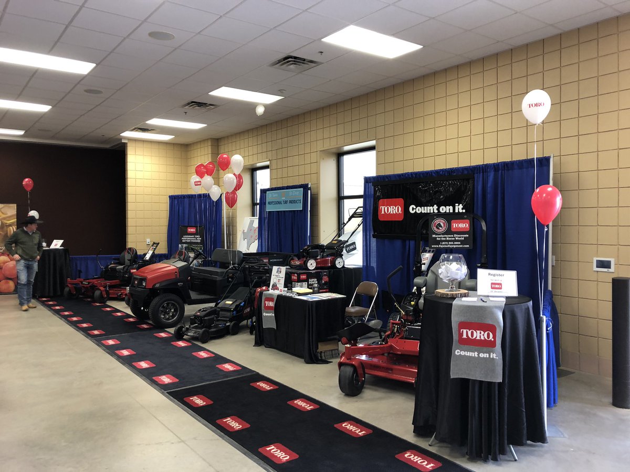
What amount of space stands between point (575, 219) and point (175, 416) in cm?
445

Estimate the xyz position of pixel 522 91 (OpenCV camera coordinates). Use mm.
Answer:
(2434, -1700, 5672)

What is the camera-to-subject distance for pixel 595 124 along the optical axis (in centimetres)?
503

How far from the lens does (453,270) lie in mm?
3645

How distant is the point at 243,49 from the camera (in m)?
5.88

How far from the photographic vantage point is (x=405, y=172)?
279 inches

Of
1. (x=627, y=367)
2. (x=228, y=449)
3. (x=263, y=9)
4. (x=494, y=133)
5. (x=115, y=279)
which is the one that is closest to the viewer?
(x=228, y=449)

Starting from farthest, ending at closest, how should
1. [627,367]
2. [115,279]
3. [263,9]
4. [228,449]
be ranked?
[115,279] → [263,9] → [627,367] → [228,449]

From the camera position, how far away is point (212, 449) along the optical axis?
3.28 metres

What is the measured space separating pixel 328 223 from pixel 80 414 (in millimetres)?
5658

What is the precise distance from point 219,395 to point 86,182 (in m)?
10.4

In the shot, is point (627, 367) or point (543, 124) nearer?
point (627, 367)

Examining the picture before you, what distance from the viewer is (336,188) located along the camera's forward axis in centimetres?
900

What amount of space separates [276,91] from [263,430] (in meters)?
5.61

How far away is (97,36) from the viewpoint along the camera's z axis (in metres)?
5.46

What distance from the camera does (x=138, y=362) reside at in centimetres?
538

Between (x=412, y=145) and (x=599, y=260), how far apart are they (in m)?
2.97

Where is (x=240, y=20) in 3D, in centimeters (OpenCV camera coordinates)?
(-78, -225, 504)

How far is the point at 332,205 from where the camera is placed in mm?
8914

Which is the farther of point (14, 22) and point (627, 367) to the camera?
point (14, 22)

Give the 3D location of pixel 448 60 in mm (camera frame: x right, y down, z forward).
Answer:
(1723, -2265, 6223)

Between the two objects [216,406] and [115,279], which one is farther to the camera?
[115,279]

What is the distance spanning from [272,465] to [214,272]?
493 cm
